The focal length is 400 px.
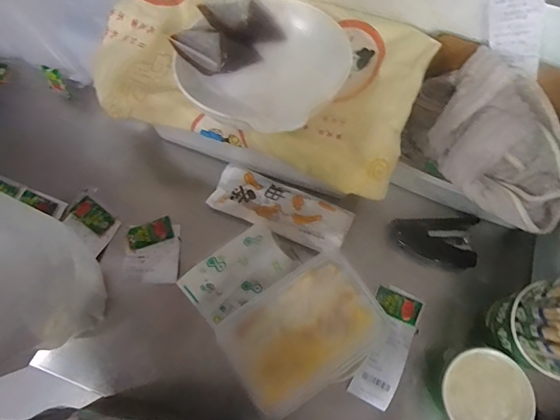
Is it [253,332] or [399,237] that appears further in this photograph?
[399,237]

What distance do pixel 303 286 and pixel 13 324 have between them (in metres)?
0.278

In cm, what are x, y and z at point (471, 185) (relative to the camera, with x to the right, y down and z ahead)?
(24.6, -3.1, 51.5)

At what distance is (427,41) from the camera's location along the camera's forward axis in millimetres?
525

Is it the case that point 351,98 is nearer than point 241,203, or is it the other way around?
point 351,98

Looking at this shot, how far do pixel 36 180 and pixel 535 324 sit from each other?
726 millimetres

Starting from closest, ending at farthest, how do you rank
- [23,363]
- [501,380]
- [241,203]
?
1. [23,363]
2. [501,380]
3. [241,203]

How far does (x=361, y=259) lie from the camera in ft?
2.065

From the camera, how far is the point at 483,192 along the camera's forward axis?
0.519 metres

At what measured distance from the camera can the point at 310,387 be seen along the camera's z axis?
42.2cm

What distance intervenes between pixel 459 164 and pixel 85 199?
54.0 cm

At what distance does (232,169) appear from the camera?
633mm

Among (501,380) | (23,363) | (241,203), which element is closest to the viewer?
(23,363)

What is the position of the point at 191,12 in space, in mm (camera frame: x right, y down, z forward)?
(-121, -272, 552)

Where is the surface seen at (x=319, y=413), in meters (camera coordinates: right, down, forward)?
(0.062, 0.320, 0.632)

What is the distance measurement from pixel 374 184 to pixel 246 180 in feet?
0.685

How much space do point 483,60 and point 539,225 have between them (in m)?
0.220

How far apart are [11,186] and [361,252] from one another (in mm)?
567

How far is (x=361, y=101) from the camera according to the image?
530 mm

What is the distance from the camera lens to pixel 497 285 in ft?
2.063

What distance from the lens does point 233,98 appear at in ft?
1.713

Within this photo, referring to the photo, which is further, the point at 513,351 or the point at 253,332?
the point at 513,351

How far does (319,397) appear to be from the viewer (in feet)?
2.102
